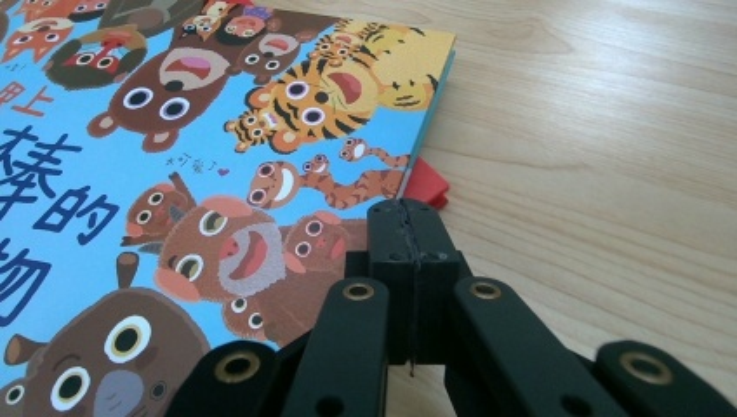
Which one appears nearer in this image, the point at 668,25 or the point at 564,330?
the point at 564,330

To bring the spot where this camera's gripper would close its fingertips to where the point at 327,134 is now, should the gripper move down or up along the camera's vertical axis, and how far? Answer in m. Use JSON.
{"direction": "up", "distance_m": 0.034}

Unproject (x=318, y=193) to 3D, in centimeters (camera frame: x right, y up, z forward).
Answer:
(-1.4, 0.4, 11.0)

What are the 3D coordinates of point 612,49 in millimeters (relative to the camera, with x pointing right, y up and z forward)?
(109, 70, 166)

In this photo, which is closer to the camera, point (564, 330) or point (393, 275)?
point (393, 275)

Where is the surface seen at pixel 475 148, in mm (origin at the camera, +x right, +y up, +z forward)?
(41, 23, 145)

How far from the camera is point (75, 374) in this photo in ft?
0.347

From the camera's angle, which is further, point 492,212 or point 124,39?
point 124,39

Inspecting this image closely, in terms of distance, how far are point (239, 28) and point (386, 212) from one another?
0.135 m

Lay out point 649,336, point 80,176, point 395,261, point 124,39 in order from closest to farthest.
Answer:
point 395,261
point 649,336
point 80,176
point 124,39

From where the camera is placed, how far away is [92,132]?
0.498 feet

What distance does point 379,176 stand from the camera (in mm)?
111

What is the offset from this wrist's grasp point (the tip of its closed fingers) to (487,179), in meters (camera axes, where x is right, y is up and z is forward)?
(0.035, 0.017, 0.025)

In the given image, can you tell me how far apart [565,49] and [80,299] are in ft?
0.663

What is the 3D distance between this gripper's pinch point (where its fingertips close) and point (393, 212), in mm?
20

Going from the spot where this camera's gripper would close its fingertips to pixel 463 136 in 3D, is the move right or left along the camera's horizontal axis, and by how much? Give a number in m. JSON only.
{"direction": "right", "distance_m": 0.029}

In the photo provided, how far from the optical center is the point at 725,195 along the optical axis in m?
0.126

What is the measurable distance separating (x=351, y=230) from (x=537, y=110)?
0.330ft

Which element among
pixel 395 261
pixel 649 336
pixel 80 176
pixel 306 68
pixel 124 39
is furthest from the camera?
pixel 124 39

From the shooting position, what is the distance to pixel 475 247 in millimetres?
125

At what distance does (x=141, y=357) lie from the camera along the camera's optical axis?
0.089m

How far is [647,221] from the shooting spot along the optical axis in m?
0.124

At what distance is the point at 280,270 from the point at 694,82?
177 mm

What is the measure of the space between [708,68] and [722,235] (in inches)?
3.18

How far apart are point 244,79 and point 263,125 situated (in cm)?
3.4

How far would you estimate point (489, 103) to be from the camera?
0.156m

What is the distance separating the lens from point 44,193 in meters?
0.135
